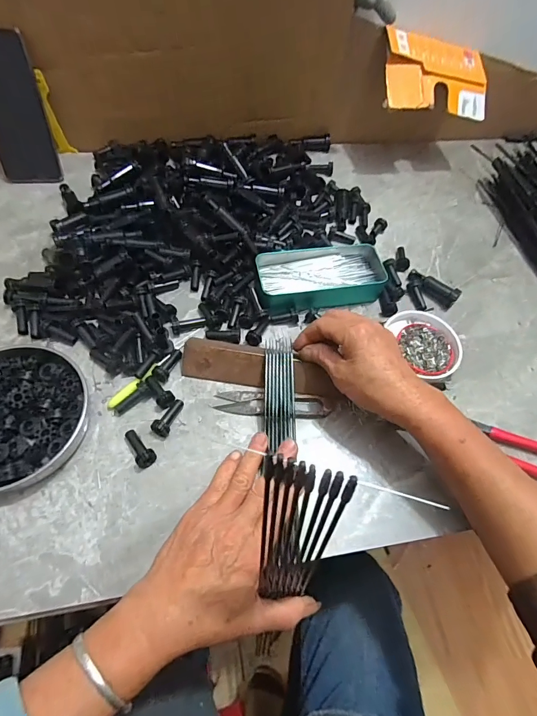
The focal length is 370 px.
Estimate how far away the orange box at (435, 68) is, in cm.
53.7
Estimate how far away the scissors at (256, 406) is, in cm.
38.2
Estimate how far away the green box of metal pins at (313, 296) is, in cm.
45.4
